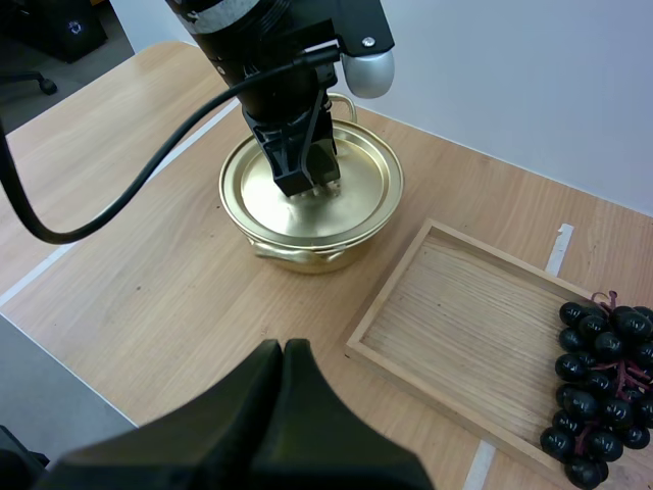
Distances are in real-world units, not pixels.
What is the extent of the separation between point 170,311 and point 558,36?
435mm

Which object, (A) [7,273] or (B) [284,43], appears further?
(A) [7,273]

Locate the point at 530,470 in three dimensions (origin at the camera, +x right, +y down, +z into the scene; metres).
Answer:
(0.151, 0.166, 0.293)

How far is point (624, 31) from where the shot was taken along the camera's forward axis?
32.4 cm

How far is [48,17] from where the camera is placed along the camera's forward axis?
182.0 centimetres

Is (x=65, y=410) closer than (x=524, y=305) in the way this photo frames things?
No

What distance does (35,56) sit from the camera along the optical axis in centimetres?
203.9

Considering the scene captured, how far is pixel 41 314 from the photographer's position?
1.215 ft

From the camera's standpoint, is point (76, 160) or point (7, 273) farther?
point (76, 160)

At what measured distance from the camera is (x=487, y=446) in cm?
30.3

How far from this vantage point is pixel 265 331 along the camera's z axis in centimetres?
36.0

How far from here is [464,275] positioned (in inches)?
14.94

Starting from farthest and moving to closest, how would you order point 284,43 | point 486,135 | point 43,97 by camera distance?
point 43,97
point 486,135
point 284,43

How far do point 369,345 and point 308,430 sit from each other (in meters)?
0.29

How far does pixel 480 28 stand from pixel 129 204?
0.41 m

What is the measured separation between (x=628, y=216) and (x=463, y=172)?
7.10 inches

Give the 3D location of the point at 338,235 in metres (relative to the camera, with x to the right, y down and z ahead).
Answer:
(0.008, -0.011, 0.329)

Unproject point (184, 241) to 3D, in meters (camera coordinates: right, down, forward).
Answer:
(-0.153, -0.008, 0.416)

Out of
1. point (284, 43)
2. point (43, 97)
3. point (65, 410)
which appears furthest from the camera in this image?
point (43, 97)

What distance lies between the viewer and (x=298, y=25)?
20.4 centimetres

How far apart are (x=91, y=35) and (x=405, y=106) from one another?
2.22 metres

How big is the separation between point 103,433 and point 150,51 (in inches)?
37.34

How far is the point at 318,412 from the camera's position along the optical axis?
2.81 inches
